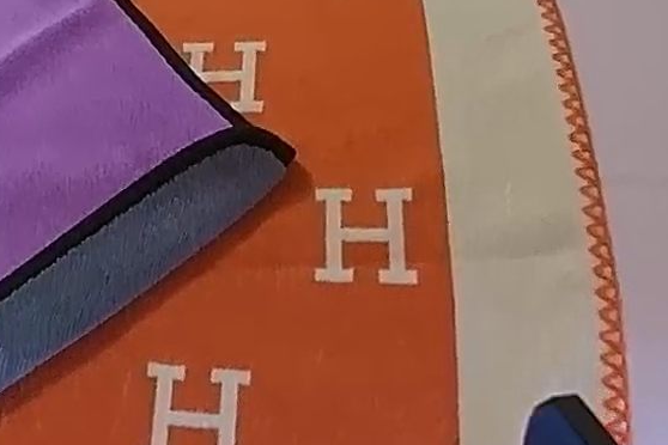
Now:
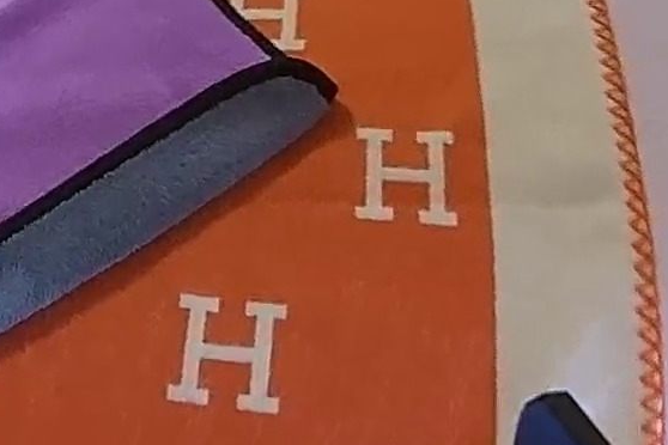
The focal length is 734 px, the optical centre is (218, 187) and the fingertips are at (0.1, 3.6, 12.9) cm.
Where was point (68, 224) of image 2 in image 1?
[37, 300]
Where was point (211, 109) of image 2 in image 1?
[170, 180]
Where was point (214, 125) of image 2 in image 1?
[174, 196]
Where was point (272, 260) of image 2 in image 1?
[235, 327]
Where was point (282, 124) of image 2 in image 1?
[239, 193]
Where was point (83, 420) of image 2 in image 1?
out of view
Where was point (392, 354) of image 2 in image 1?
[354, 415]
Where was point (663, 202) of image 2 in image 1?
[628, 246]
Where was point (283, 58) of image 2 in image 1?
[241, 122]
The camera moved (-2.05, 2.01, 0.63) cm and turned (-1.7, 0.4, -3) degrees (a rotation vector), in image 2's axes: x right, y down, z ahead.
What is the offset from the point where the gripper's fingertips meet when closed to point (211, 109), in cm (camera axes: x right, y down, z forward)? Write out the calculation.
Match in image 1: (170, 180)
Lens distortion: small
Without the rotation = (170, 180) rotated by (1.7, -0.4, 3) degrees = (166, 156)
Disparity in y = 156 - 109 = 47 px
Pixels from centre = 156 - 187 = -31 px
Depth = (focal length * move down - pixels from centre * move ahead) / disparity = (734 * 2.01 - (-31) * 0.63) / 47 = (1475.34 - (-19.53)) / 47 = 1494.87 / 47 = 31.8 cm
Right of the camera = (x - centre x) * depth / focal length = (211 - 218) * 31.8 / 734 = -0.3 cm
Down from the camera = (y - centre y) * depth / focal length = (109 - 187) * 31.8 / 734 = -3.4 cm
Offset = (right, down, depth) - fingertips = (-0.3, -3.4, 31.8) - (0.1, 3.6, 12.9) = (-0.4, -7.0, 18.9) cm
Is that point where the fingertips would close? no
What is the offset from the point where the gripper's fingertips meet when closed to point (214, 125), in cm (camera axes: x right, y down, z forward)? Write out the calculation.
Match in image 1: (174, 196)
Lens distortion: small
Without the rotation = (174, 196) rotated by (1.7, -0.4, 3) degrees = (169, 172)
Disparity in y = 172 - 125 = 47 px
Pixels from centre = 172 - 187 = -15 px
Depth = (focal length * move down - pixels from centre * move ahead) / disparity = (734 * 2.01 - (-15) * 0.63) / 47 = (1475.34 - (-9.45)) / 47 = 1484.79 / 47 = 31.6 cm
Right of the camera = (x - centre x) * depth / focal length = (214 - 218) * 31.6 / 734 = -0.2 cm
Down from the camera = (y - centre y) * depth / focal length = (125 - 187) * 31.6 / 734 = -2.7 cm
Offset = (right, down, depth) - fingertips = (-0.2, -2.7, 31.6) - (0.1, 3.6, 12.9) = (-0.3, -6.3, 18.7) cm
Is that point where the fingertips would close? no
